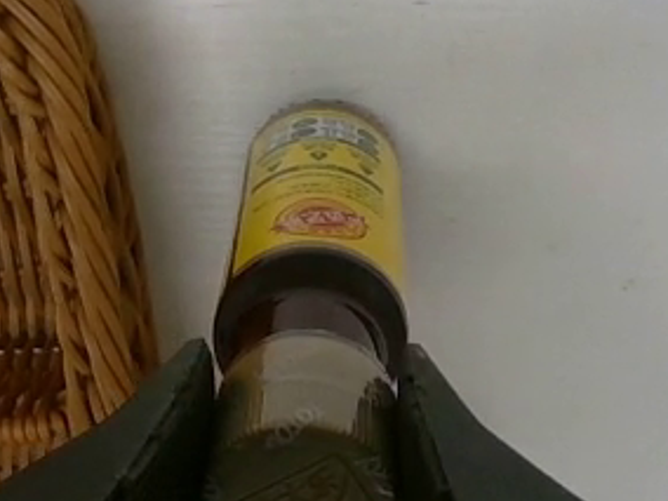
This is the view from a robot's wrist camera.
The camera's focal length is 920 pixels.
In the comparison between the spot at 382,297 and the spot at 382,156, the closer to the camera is the spot at 382,297.
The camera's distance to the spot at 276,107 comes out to 263 mm.
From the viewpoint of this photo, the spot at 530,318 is 289 mm away.
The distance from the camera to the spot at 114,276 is 218 mm.
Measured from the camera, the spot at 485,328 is 290 mm away.
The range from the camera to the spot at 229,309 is 160 mm.
